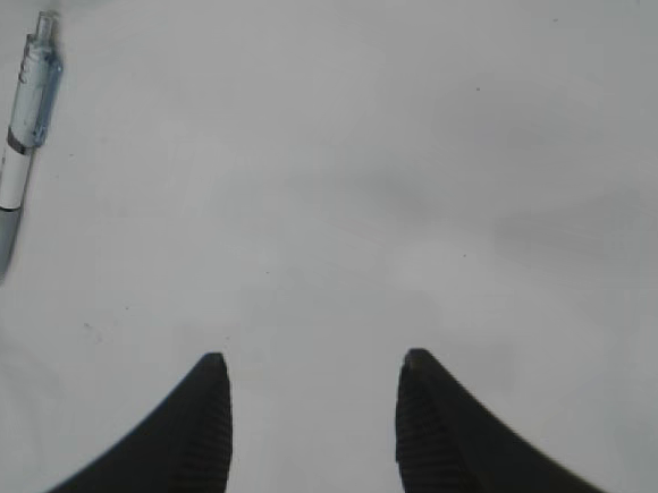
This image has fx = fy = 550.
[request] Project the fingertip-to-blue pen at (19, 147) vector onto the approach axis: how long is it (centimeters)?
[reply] Close to 16.1 centimeters.
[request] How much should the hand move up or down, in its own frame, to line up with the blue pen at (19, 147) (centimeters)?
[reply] Looks like 0.9 centimeters up.
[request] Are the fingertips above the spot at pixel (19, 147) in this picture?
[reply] No.
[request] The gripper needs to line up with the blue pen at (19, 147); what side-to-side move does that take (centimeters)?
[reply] About 13.2 centimeters left, I think.
